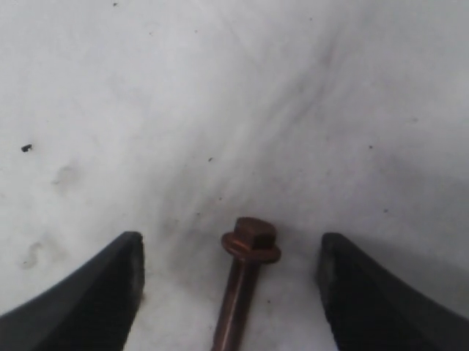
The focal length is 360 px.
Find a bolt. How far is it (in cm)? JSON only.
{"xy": [241, 300], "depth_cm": 12.7}
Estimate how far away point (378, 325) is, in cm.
8.0
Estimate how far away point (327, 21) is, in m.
0.126
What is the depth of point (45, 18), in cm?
15.0
